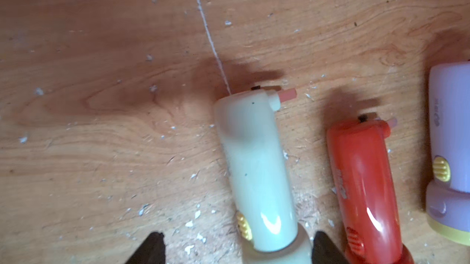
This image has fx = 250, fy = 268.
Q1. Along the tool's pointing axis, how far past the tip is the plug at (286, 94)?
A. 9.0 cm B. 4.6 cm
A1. A

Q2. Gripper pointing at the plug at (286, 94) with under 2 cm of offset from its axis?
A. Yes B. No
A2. B

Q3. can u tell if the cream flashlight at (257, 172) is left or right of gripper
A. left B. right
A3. B

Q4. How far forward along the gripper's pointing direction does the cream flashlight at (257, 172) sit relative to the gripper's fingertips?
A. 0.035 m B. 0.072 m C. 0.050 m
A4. C

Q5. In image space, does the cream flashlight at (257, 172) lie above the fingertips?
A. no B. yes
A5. B

